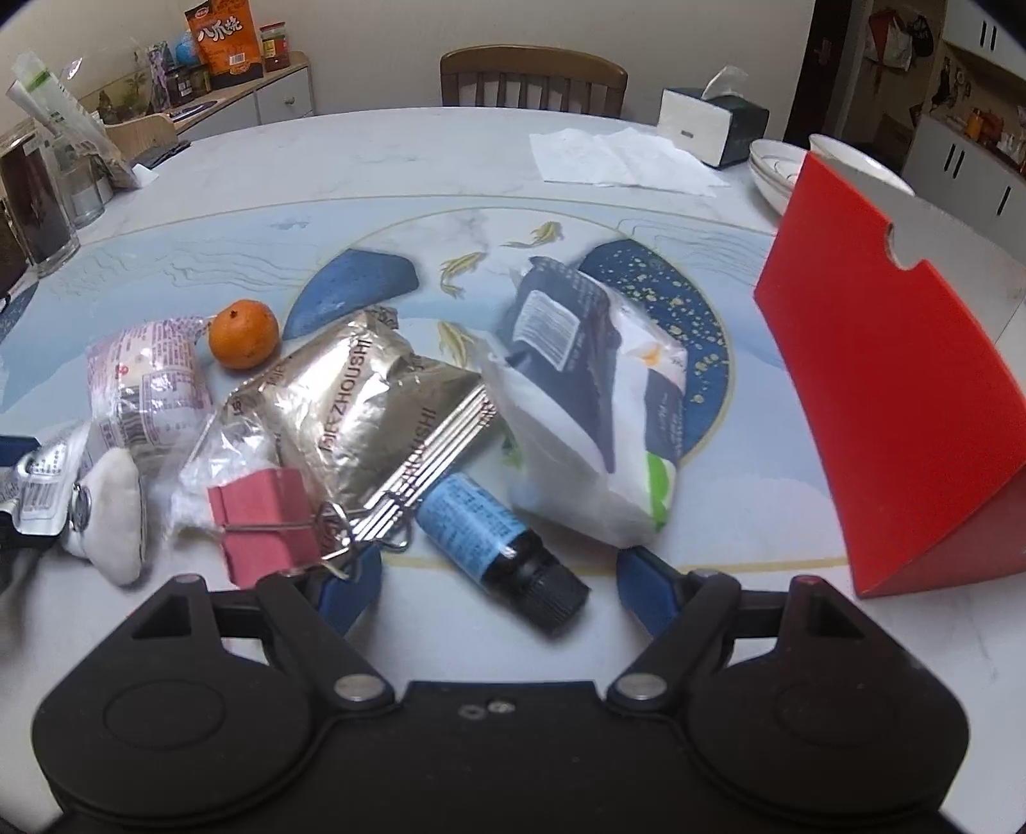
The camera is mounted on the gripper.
true length of the small bottle at (472, 528) (metres)	0.06
the small bottle at (472, 528) measured width (metres)	0.02
measured distance the gold foil packet at (351, 401) to the small bottle at (472, 528) (metres)	0.07
the gold foil packet at (351, 401)-the small bottle at (472, 528) closer to camera	small bottle
